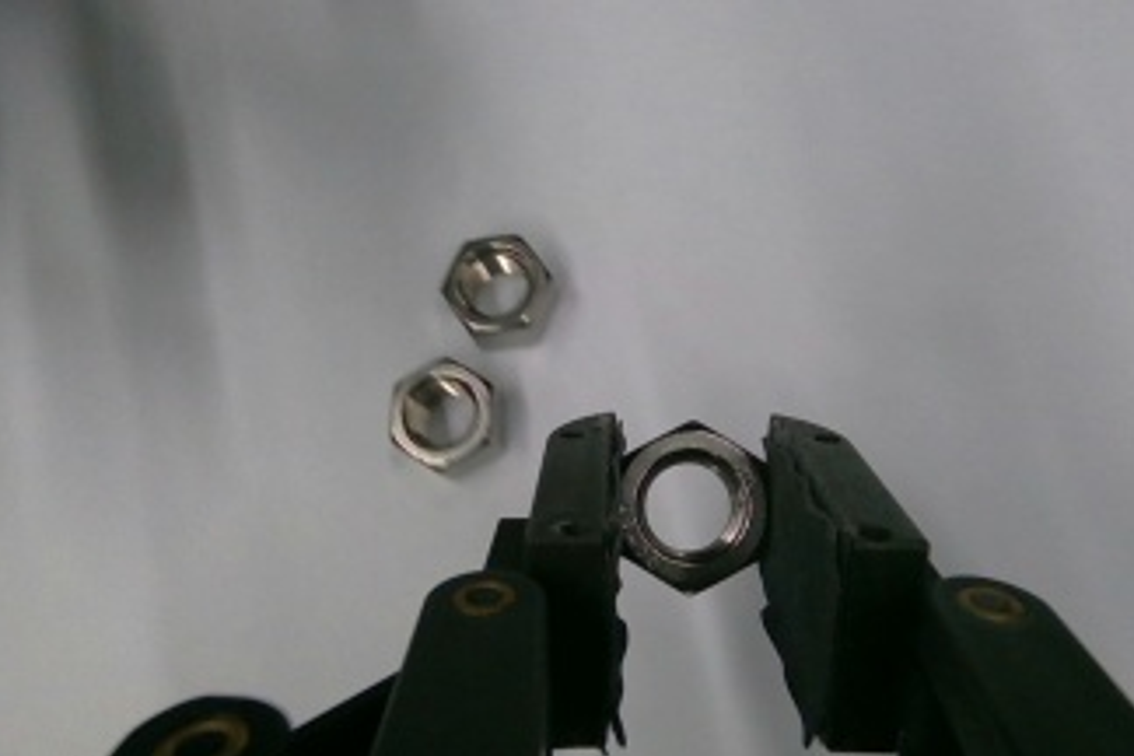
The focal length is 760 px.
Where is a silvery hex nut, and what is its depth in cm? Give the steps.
Pixel: (442, 407)
Opposite edges: (444, 358), (444, 470)
Apparent size = 470 - 358 = 112 px
Physical size: about 2.3 cm
Distance from the camera = focal length * physical size / apparent size = 760 * 2.3 / 112 = 15.6 cm
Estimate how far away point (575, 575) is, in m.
0.07
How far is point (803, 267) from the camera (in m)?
0.17
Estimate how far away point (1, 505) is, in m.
0.17
